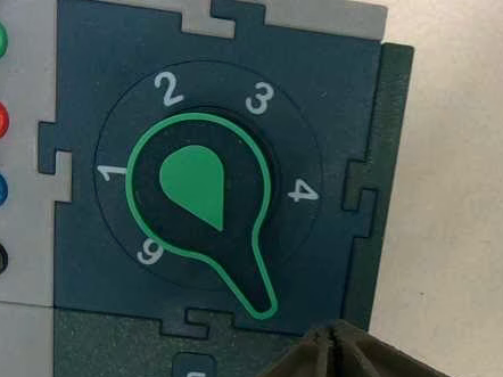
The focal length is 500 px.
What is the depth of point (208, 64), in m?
0.151
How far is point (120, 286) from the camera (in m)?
0.168
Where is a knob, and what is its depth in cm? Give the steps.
Location: (201, 202)
Edges: (134, 219), (267, 213)
Span in the image = sqrt((267 - 134)^2 + (219 - 213)^2) = 133 px
Physical span: about 3.8 cm
Depth = focal length * physical span / span in the image = 500 * 3.8 / 133 = 14.3 cm
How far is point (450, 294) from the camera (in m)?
0.266
